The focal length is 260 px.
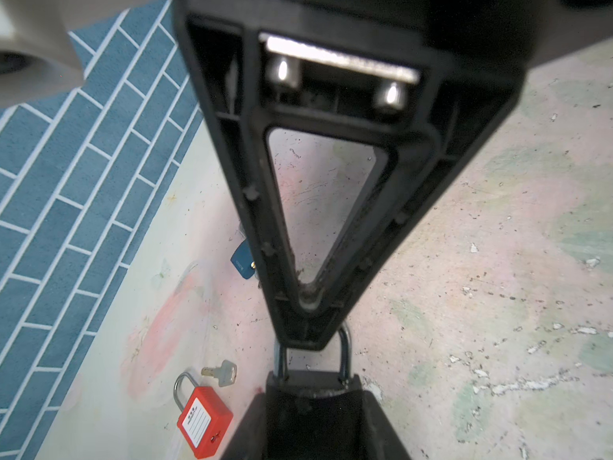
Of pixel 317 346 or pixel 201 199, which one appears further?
pixel 201 199

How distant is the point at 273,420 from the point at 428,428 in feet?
0.459

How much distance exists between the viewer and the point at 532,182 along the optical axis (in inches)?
7.70

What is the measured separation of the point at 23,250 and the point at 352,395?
548mm

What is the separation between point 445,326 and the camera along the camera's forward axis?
185mm

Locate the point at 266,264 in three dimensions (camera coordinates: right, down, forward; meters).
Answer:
(-0.011, 0.009, 0.070)

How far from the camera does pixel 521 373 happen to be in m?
0.154

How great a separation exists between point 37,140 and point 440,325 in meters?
0.576

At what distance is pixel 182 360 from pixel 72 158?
0.363m

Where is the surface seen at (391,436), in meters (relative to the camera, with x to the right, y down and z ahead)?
(0.023, 0.052, 0.067)

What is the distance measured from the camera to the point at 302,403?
80 mm

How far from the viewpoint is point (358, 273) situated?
7.3cm

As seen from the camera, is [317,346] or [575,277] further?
[575,277]

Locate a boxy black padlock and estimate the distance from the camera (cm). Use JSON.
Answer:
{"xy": [312, 380], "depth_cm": 8.6}

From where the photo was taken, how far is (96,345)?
17.27 inches

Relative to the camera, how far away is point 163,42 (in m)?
0.535

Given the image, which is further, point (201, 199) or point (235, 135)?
point (201, 199)

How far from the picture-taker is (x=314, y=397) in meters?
0.080
